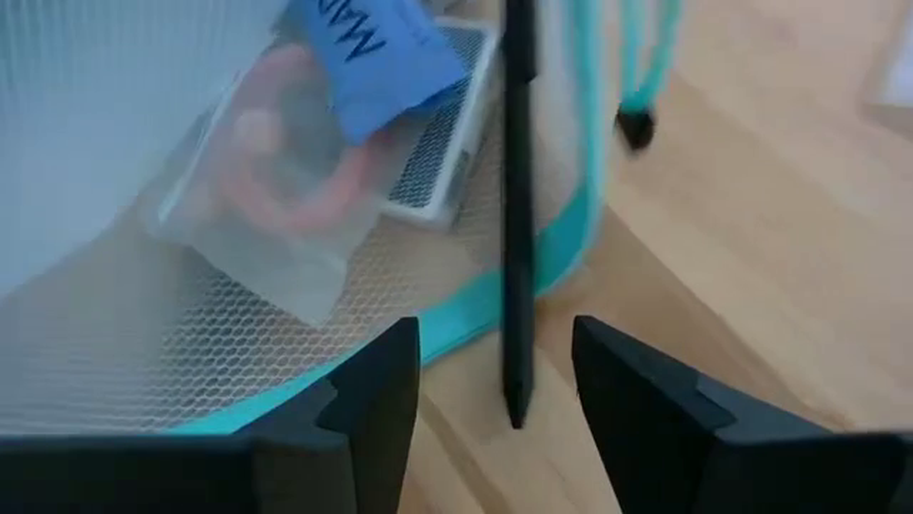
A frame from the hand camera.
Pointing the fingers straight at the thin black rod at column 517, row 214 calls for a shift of 0.01 meters to the right and 0.02 meters up.
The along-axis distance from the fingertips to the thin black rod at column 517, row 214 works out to 0.04 meters.
